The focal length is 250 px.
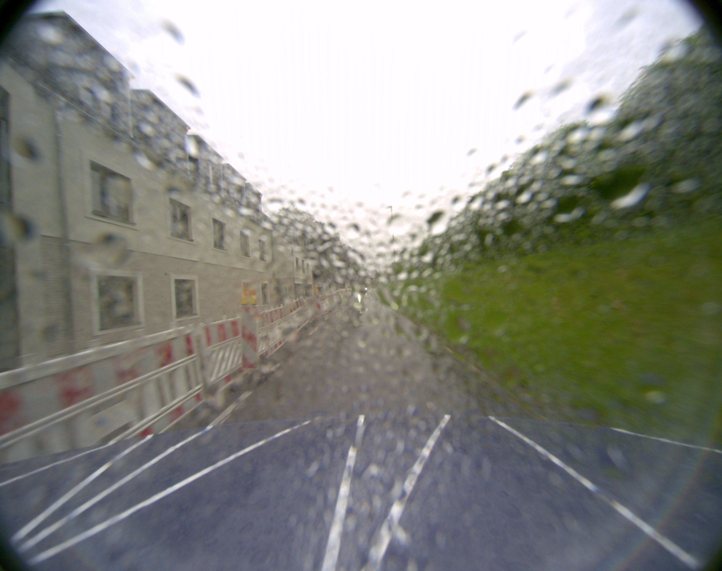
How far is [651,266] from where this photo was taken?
399 cm

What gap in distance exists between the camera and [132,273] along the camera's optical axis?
7.25m

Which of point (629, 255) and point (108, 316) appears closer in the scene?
point (629, 255)

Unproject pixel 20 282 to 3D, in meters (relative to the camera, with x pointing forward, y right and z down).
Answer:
(5.19, -7.00, -0.13)

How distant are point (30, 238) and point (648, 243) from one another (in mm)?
12423

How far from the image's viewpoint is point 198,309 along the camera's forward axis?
10007 millimetres

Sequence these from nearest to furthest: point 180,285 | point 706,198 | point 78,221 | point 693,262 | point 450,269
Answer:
point 693,262 → point 706,198 → point 78,221 → point 180,285 → point 450,269

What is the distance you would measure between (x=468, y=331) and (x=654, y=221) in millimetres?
4346

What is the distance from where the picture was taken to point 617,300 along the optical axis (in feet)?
12.9

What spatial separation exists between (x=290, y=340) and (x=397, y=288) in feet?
67.1

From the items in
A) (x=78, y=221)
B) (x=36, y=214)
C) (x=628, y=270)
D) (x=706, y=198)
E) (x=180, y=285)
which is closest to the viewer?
(x=628, y=270)

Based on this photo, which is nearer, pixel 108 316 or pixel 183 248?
pixel 108 316

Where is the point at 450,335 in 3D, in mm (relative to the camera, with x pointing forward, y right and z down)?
(6539, 2263, 1208)

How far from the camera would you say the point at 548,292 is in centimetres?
568

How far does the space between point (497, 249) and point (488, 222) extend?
4.25ft

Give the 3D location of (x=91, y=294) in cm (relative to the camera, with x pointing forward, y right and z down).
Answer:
(613, -655, 15)

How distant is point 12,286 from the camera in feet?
18.3

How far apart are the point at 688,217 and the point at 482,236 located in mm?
7845

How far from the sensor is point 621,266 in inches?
178

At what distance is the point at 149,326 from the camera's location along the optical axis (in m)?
7.71

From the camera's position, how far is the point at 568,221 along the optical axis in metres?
7.64

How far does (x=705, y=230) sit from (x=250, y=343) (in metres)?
8.20

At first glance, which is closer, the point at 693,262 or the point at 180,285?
the point at 693,262
